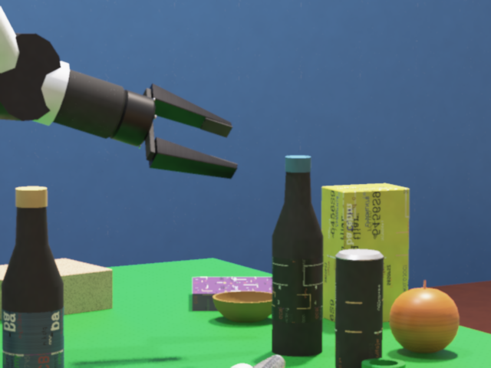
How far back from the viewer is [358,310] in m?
1.80

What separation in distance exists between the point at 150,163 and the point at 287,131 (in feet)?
13.48

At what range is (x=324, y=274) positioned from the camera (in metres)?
2.13

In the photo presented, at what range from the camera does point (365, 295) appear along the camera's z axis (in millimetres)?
1800

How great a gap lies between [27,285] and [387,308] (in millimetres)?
682

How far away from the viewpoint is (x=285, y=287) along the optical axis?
6.240ft

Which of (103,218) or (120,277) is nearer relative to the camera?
(120,277)

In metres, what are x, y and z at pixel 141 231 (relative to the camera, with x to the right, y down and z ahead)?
(-0.361, 0.166, 5.694)

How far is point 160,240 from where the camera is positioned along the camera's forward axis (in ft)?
18.82

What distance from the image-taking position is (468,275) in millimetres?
6445

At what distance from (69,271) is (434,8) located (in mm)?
4243

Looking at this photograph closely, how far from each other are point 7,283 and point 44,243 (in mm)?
52

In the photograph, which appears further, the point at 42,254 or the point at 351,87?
the point at 351,87

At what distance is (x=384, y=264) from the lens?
2107 millimetres

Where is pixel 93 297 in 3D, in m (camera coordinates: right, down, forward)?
(-0.202, 0.151, 2.186)

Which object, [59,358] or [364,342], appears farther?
[364,342]

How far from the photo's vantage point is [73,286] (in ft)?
7.10
